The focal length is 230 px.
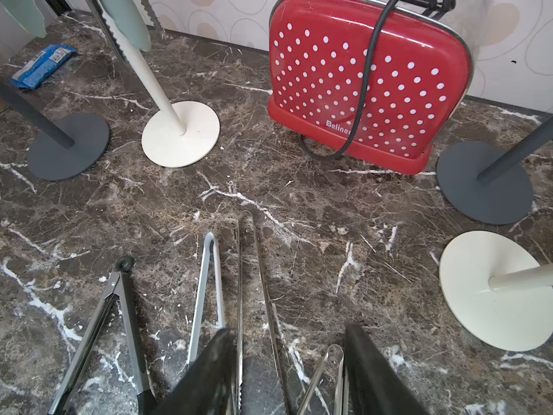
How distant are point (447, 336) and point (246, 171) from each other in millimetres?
350

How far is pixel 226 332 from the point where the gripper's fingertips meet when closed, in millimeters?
26

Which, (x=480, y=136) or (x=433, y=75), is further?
(x=480, y=136)

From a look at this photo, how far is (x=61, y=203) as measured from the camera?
0.393 m

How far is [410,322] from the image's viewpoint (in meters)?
0.284

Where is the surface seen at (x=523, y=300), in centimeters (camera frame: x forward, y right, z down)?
(27.7, 31.5, 11.0)

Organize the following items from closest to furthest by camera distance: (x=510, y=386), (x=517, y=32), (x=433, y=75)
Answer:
(x=433, y=75) → (x=510, y=386) → (x=517, y=32)

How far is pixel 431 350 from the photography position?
0.889 ft

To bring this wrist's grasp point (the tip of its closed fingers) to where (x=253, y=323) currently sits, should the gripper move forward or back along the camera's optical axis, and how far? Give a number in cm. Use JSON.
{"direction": "forward", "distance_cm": 20.3}

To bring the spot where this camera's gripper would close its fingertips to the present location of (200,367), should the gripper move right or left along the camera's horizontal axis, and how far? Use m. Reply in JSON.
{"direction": "left", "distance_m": 0.029}

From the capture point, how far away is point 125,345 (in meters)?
0.303

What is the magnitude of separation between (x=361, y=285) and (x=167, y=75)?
20.83 inches

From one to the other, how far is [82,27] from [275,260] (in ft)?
2.355

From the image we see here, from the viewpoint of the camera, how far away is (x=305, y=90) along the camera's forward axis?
328mm

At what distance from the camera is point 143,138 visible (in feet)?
1.402

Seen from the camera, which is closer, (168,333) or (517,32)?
(168,333)

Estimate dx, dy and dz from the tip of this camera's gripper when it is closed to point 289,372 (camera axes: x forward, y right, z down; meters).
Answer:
(0.179, 0.011, 0.132)

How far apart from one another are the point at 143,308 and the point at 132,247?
0.086 m

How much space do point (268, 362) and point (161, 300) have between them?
0.160 metres

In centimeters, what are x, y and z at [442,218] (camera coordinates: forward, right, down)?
(33.2, 24.8, 1.5)

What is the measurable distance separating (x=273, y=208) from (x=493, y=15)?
44.2cm

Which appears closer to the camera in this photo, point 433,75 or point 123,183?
point 433,75

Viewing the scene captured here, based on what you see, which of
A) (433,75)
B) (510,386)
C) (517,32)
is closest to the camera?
(433,75)

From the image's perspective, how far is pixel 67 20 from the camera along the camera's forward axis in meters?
0.602

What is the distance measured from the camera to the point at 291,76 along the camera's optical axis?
1.057 ft

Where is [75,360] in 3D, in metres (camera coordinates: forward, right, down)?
(0.285, -0.233, 0.166)

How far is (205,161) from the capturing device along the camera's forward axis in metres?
0.405
